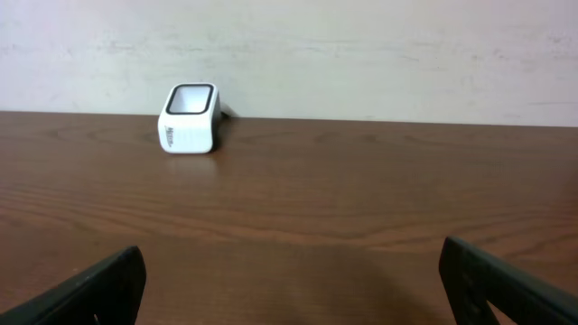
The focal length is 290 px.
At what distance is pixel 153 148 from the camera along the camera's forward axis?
1.659 ft

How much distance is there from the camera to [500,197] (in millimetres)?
375

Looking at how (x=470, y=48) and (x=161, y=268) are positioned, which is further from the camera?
(x=470, y=48)

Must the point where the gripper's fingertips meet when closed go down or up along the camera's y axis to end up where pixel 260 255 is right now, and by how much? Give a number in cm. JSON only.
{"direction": "down", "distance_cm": 6.2}

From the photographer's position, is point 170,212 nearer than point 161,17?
Yes

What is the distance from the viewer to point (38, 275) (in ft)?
0.930

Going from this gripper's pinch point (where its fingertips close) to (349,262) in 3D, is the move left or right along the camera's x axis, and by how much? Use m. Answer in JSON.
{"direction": "right", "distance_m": 0.063}

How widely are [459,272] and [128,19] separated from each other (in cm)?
64.0

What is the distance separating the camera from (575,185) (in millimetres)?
395

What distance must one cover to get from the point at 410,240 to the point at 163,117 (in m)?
0.388

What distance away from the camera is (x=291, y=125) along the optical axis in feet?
1.880

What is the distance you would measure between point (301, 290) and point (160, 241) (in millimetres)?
164

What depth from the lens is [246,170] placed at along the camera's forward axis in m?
0.441

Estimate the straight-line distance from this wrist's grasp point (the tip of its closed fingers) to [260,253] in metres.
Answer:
0.219

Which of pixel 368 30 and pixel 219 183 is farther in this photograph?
pixel 368 30

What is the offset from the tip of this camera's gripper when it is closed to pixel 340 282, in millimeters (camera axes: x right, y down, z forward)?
(50, 78, 177)

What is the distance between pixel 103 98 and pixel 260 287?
57.0cm

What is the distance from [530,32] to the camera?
0.480 m

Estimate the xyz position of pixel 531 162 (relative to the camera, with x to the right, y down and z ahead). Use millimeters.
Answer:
(377, 3, 447)

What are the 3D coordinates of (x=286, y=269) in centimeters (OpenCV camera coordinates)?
(0.0, 10.5, 28.5)

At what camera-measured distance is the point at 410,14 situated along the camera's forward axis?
48.7 cm

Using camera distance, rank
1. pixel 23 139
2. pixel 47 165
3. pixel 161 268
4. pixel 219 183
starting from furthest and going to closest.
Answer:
1. pixel 23 139
2. pixel 47 165
3. pixel 219 183
4. pixel 161 268

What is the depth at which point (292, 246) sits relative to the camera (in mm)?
310

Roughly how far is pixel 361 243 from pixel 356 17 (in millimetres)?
383

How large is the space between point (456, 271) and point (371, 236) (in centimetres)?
24.4

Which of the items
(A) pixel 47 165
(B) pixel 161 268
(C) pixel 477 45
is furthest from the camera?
(C) pixel 477 45

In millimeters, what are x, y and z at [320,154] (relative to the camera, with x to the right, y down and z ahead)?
(55, -11, 478)
